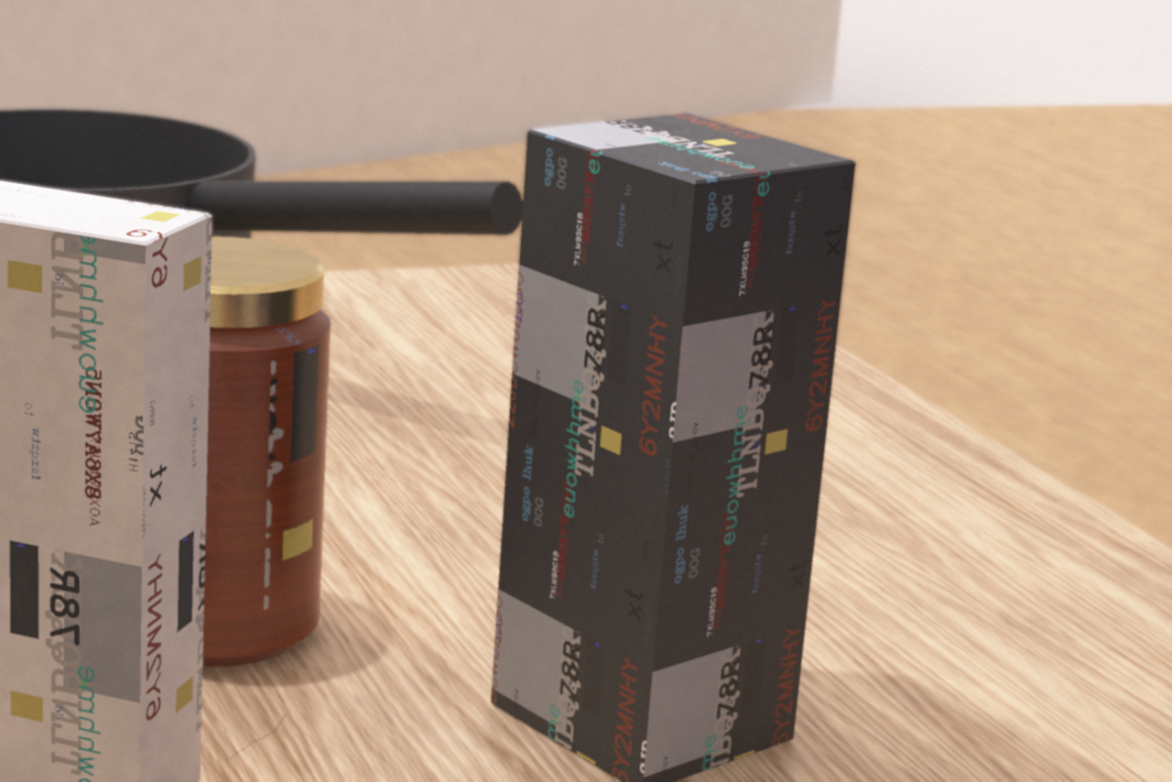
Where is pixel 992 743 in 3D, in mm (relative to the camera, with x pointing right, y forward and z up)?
(133, 761, -115)

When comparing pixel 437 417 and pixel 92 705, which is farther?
pixel 437 417

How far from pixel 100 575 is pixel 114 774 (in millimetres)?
60

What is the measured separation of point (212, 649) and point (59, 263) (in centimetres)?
19.0

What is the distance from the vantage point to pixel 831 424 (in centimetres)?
106.3

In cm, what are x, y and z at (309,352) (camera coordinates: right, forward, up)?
(-9.0, 75.2, 1.3)

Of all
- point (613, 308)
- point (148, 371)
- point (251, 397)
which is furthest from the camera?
point (251, 397)

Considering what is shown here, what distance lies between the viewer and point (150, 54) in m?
4.609

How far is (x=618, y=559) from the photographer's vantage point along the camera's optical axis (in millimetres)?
701

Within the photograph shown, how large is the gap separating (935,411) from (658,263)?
17.77 inches

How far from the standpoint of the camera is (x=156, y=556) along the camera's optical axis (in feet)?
2.114

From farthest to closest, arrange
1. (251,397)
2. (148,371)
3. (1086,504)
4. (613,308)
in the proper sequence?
(1086,504) > (251,397) > (613,308) > (148,371)

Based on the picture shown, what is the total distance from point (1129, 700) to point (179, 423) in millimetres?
352

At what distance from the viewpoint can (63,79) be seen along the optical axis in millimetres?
4485

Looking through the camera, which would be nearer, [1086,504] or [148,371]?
[148,371]

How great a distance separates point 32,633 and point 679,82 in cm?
513.7

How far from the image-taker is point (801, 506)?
0.721 metres

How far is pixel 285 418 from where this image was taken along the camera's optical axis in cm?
75.1

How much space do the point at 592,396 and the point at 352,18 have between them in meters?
4.345

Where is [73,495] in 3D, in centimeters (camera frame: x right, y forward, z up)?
(-14.1, 63.8, -2.9)

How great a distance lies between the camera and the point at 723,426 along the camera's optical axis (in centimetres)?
68.7

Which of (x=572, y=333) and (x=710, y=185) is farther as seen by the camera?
(x=572, y=333)

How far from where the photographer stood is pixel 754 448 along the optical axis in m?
0.699
